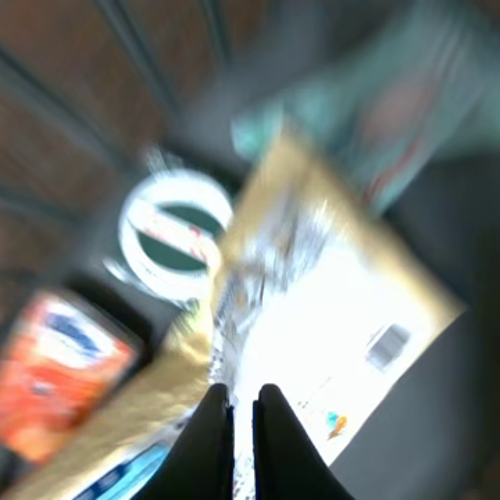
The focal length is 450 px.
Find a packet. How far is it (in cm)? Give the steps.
Pixel: (67, 360)
Endpoints: (6, 446), (96, 311)
Span in the image = √((96 − 6)² + (446 − 311)²) = 162 px
Actual span ≈ 7.6 cm
Depth = focal length × actual span / span in the image = 450 × 7.6 / 162 = 21.1 cm
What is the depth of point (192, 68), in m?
0.203
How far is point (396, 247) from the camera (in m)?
0.235
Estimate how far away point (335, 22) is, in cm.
24.1
